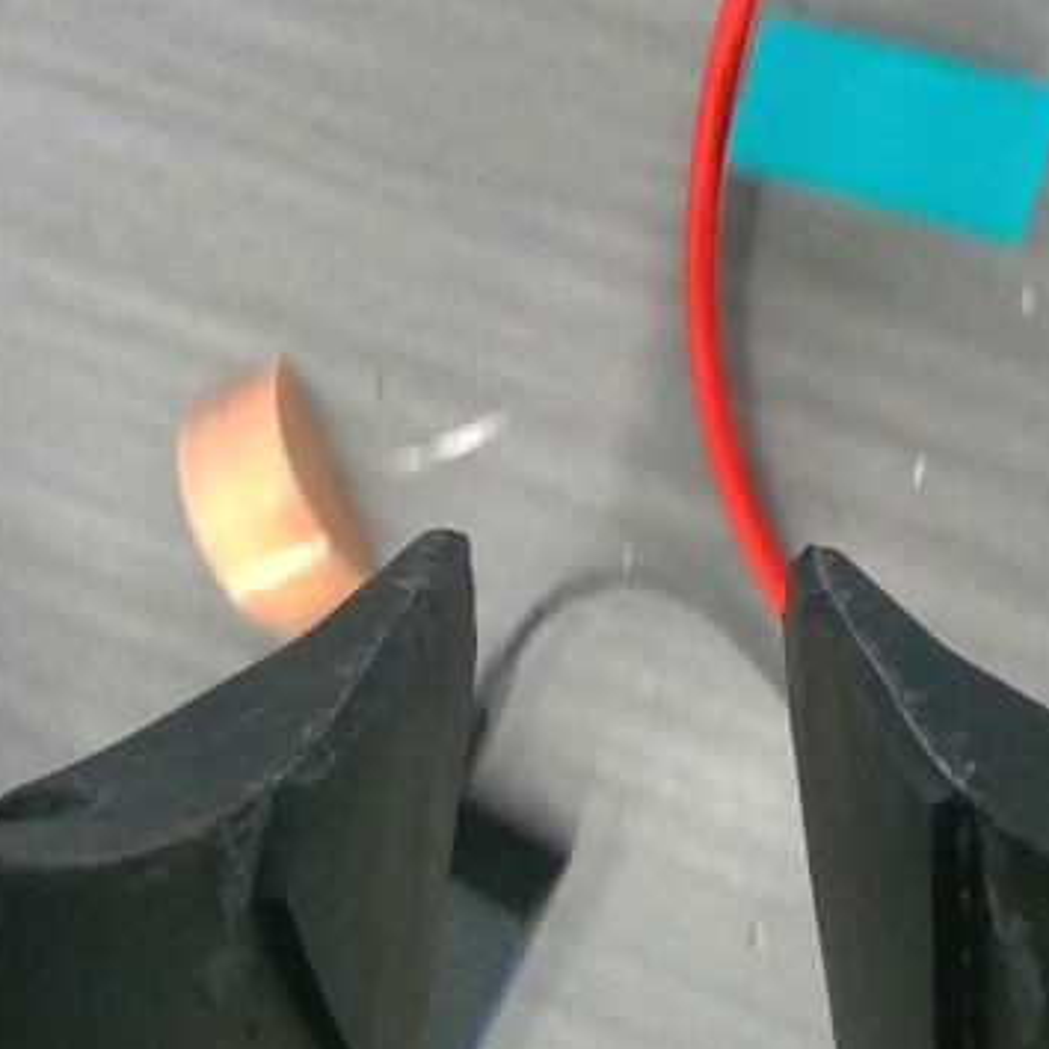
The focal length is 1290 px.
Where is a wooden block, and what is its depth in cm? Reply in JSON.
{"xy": [262, 490], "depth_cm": 24.3}
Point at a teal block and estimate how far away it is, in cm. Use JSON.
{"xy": [881, 120], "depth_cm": 20.2}
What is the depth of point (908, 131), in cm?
20.1
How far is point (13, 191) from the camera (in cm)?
26.5
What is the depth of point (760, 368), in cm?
23.6
